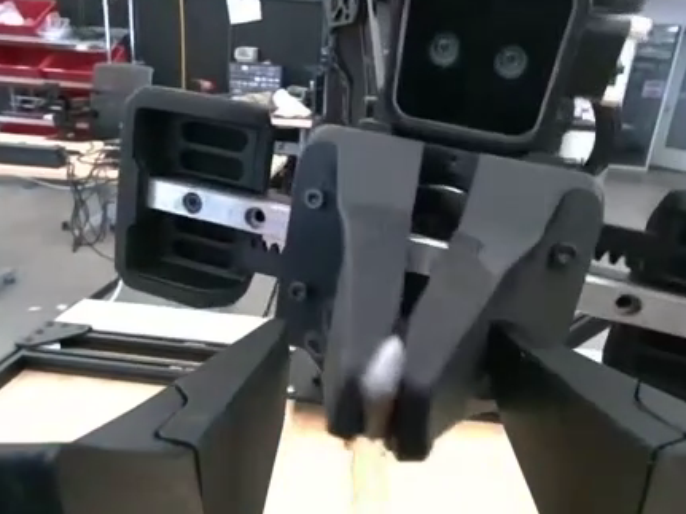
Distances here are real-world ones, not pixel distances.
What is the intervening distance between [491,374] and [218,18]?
4840 mm

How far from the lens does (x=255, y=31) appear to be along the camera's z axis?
14.378 feet

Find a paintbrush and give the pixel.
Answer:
(365, 481)

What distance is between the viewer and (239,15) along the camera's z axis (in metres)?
4.347

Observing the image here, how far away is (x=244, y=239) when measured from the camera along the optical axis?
0.157 meters

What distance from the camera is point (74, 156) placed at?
190.9 cm

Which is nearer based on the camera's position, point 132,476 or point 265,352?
point 132,476

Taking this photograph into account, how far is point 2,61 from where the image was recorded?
13.729 ft

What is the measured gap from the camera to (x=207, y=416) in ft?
0.218

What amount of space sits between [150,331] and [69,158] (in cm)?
154.0

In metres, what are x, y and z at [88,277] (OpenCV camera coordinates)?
(-1.421, 0.116, 2.865)

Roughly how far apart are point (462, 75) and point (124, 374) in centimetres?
54.4

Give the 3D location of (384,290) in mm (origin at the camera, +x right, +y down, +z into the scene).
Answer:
(7, 6, 92)

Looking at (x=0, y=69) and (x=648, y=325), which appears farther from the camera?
(x=0, y=69)

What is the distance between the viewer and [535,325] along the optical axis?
0.377 ft

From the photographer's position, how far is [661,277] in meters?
0.135

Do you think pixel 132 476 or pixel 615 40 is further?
pixel 615 40

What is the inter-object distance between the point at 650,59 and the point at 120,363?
190.45 inches
